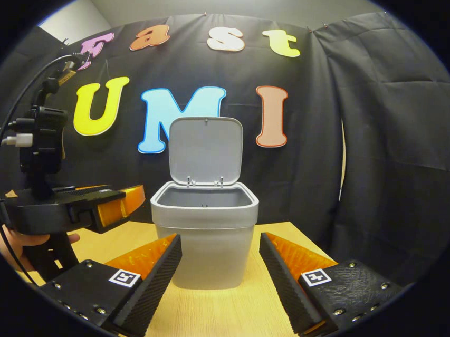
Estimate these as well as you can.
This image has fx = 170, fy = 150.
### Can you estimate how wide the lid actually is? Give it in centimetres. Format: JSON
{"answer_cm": 19.1}

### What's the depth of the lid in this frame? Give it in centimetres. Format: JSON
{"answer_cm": 41.7}

